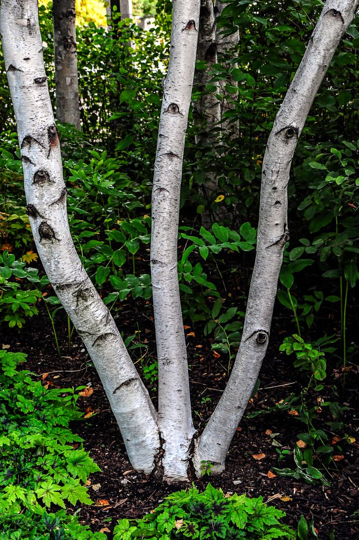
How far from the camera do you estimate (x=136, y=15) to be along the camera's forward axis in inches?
880

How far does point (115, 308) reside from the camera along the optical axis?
359 centimetres

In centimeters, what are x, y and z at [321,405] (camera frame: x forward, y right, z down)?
(261, 76, 73)

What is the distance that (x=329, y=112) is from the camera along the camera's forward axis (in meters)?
3.14

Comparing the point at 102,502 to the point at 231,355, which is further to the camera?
the point at 231,355

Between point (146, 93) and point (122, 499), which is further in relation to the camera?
point (146, 93)

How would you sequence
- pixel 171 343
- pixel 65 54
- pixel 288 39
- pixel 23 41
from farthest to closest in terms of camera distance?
pixel 65 54 > pixel 288 39 > pixel 171 343 > pixel 23 41

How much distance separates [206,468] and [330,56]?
5.98 feet

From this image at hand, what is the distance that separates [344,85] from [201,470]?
2.22 metres

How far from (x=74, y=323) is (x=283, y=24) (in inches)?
71.6

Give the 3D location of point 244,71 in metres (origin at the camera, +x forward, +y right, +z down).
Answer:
(3.48, 0.46, -1.41)

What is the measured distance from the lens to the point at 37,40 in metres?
1.77

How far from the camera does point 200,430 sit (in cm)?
256

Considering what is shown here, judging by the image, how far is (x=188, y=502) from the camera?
2.01 metres

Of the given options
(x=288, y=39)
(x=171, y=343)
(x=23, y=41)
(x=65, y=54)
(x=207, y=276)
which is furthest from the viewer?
(x=65, y=54)

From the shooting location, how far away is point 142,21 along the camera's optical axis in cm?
1866

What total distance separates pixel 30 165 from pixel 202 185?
1.90 metres

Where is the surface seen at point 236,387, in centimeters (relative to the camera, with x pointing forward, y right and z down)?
(212, 25, 51)

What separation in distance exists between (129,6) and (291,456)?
21.0 feet

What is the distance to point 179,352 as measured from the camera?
7.29 feet

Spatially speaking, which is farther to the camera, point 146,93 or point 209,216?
point 146,93

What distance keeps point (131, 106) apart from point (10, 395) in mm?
1656

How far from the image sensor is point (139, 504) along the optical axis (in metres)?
2.19
